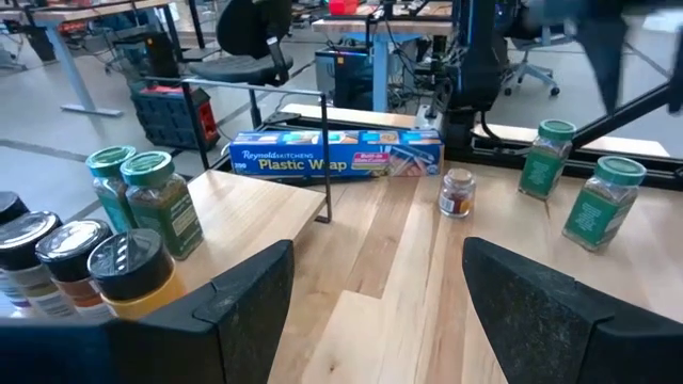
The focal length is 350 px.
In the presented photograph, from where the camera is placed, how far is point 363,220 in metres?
0.482

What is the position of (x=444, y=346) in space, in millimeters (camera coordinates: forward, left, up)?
(324, -95, -143)

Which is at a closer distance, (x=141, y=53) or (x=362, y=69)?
(x=362, y=69)

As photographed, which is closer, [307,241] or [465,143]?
[307,241]

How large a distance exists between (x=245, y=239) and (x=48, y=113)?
385.6 cm

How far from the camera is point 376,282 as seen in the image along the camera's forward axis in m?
0.390

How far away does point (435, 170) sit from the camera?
562 millimetres

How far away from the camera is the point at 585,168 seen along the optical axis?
54.1 centimetres

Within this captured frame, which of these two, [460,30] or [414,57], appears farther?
[414,57]

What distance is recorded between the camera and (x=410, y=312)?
356 millimetres

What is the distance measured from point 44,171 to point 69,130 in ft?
2.274

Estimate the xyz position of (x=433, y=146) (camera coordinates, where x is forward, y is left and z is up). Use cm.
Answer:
(54.2, -14.1, 7.5)

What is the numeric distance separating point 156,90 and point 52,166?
868 millimetres

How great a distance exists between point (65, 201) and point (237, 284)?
2467 mm

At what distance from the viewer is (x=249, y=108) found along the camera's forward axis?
10.019ft

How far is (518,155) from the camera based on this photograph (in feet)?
1.867

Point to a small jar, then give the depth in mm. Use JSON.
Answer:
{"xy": [457, 194], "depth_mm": 462}

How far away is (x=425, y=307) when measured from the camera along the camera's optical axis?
35.9cm
